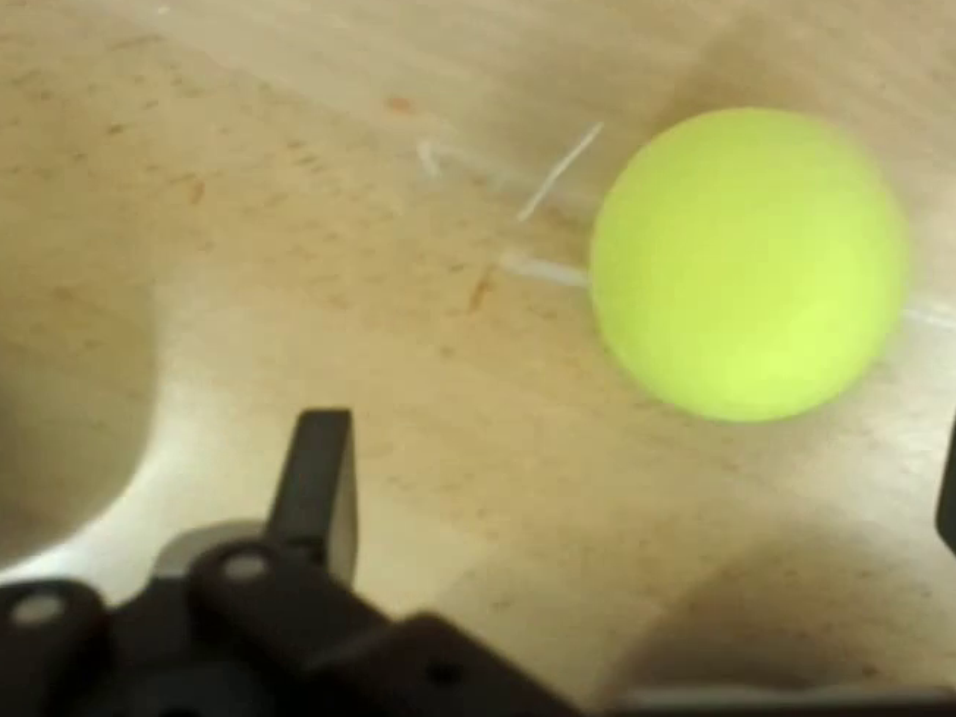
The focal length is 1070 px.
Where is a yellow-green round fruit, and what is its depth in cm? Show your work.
Pixel: (751, 251)
Endpoints: (748, 109), (748, 420)
Size in pixels = 420 - 109 = 311 px
Actual size ~ 5.6 cm
Distance from the camera = focal length * actual size / size in pixels = 1070 * 5.6 / 311 = 19.3 cm
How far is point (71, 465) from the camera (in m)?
0.270
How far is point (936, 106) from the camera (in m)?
0.223
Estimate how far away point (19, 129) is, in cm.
23.3
